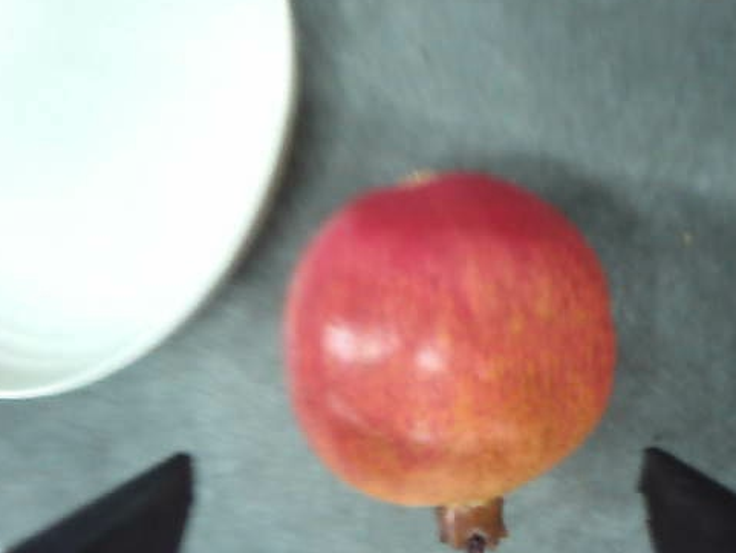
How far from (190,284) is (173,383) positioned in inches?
1.42

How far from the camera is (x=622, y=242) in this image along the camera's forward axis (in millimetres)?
189

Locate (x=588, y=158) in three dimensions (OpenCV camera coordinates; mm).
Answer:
(63, -34, 196)

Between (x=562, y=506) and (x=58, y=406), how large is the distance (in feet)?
0.60

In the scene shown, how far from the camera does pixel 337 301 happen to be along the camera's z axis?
0.460 ft

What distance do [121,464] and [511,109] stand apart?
177mm

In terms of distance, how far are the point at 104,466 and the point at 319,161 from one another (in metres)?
0.13

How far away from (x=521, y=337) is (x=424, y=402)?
0.073 ft

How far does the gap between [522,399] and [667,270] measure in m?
0.08

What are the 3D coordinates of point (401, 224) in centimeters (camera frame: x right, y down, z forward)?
(0.7, -1.1, 14.6)

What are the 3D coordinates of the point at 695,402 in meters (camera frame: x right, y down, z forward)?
(0.087, 0.033, 0.178)

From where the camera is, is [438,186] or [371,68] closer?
[438,186]

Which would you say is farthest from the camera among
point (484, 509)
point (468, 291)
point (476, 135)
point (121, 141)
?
point (121, 141)

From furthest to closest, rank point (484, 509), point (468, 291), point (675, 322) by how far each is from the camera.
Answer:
point (675, 322), point (484, 509), point (468, 291)

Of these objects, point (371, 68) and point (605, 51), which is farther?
point (371, 68)

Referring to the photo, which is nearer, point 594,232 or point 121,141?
point 594,232

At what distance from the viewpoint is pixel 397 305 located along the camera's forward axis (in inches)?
5.23

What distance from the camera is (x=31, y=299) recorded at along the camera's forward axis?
0.861 ft

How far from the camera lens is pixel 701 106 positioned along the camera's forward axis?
186mm

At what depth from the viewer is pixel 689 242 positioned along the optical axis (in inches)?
7.19

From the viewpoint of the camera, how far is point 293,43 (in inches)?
8.26

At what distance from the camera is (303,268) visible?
0.523 feet

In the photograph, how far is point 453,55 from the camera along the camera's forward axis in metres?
0.22
